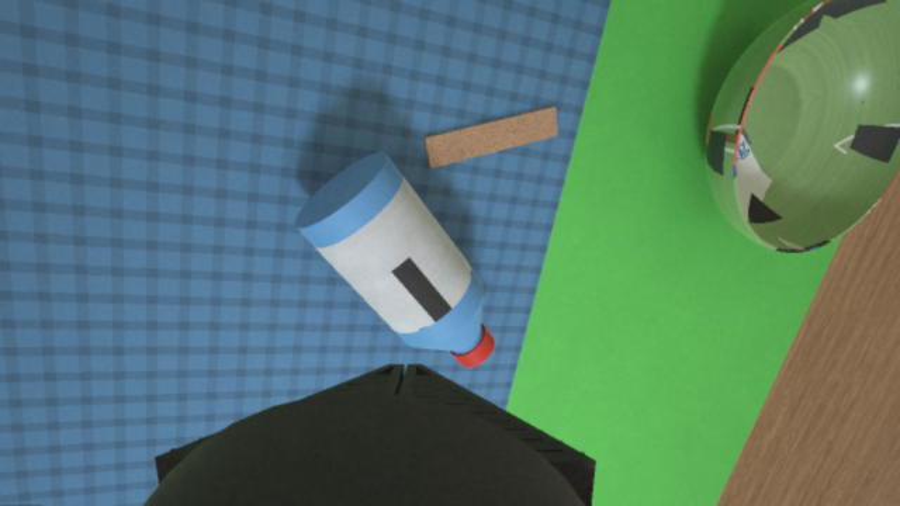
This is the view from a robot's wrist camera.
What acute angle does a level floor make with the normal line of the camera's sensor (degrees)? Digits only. 62
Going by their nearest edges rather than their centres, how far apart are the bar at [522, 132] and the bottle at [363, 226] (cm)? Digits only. 2.8
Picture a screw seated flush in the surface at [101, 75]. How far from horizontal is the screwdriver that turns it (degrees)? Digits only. 90
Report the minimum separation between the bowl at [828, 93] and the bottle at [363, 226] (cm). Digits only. 18.2
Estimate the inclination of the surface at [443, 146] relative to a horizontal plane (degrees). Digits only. 0
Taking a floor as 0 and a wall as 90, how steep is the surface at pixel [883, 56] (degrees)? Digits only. 65
